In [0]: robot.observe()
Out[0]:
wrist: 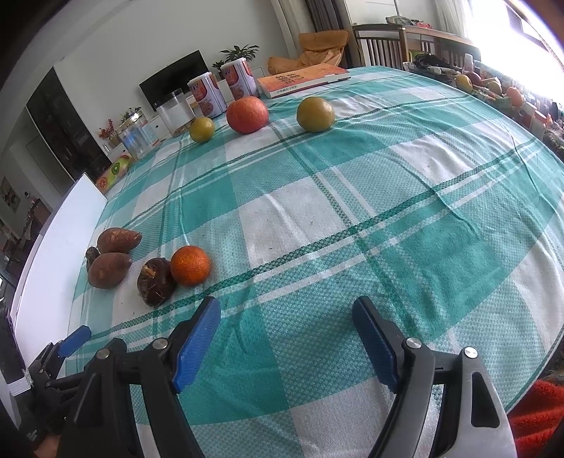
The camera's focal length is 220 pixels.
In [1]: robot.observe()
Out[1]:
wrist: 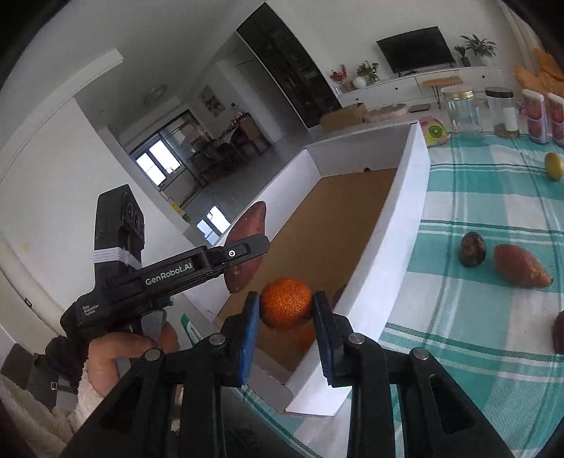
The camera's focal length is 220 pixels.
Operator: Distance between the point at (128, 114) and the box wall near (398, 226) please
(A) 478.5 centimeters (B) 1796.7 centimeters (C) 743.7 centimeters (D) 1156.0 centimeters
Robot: (A) 478.5 centimeters
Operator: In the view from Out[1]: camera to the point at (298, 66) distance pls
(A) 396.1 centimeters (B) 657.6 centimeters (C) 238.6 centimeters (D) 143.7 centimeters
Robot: (C) 238.6 centimeters
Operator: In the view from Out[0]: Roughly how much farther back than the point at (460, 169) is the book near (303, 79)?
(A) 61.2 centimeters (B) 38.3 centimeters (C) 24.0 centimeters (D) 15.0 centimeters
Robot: (C) 24.0 centimeters
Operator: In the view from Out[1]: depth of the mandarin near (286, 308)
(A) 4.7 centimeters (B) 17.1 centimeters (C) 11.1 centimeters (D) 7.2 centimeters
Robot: (C) 11.1 centimeters
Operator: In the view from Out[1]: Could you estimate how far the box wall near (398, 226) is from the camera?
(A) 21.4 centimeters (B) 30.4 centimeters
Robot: (A) 21.4 centimeters
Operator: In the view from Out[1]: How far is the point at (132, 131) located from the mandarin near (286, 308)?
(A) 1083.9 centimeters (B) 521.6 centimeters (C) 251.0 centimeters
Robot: (B) 521.6 centimeters
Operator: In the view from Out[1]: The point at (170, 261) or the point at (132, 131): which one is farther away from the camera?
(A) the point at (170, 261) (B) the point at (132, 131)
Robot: (B) the point at (132, 131)
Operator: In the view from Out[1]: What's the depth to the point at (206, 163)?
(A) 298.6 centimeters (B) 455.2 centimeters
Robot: (B) 455.2 centimeters
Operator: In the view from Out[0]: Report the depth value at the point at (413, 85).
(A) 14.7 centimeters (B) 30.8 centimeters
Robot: (B) 30.8 centimeters
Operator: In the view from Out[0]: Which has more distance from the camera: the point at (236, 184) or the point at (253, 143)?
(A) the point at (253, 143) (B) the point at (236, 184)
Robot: (A) the point at (253, 143)
